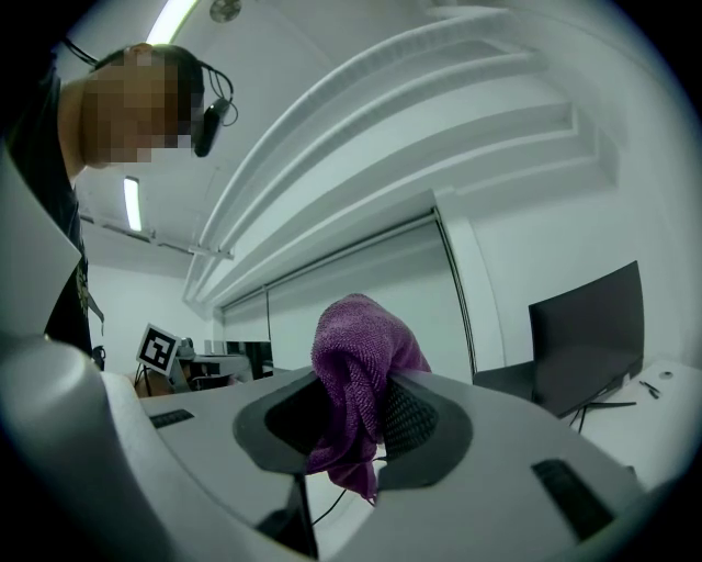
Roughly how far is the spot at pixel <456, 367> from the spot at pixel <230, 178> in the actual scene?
Measured point to point, the spot at pixel <456, 367> and the spot at pixel <230, 178> are 3022 millimeters apart.
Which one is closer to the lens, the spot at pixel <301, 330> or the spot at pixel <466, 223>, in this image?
Weighing the spot at pixel <301, 330> against the spot at pixel <466, 223> for camera distance, the nearer is the spot at pixel <466, 223>.
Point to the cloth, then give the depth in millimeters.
<358, 379>, 78 millimeters
